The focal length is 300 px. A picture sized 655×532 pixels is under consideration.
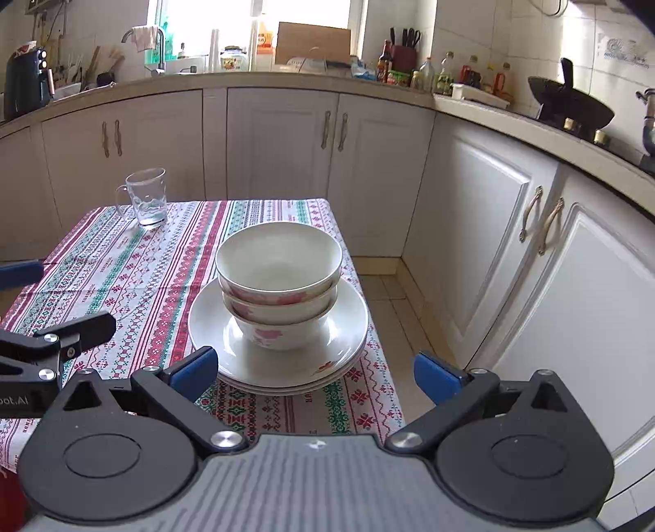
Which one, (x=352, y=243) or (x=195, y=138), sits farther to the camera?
(x=352, y=243)

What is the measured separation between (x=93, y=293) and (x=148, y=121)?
32.43 inches

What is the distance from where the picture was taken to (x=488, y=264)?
0.749 meters

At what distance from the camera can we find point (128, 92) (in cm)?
75.2

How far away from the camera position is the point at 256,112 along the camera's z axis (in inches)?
36.33

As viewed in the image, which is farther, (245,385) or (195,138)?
(195,138)

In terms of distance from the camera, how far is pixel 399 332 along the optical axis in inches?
45.25

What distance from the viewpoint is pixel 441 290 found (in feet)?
3.372

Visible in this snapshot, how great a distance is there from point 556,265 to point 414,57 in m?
1.205

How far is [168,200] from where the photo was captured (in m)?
1.067

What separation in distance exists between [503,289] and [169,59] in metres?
1.689

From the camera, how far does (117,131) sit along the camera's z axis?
856 mm

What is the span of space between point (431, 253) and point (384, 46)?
1.033 m

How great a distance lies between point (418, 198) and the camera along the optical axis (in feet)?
3.872

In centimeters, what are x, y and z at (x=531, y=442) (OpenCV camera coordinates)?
(4.4, 3.3, 4.4)

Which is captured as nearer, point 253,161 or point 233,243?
point 233,243

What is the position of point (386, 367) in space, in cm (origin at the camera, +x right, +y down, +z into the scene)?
(7.4, 9.3, 31.2)

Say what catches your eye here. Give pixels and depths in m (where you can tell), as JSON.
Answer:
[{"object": "desk", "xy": [135, 278], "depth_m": 0.395}, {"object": "clear glass mug", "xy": [145, 199]}]
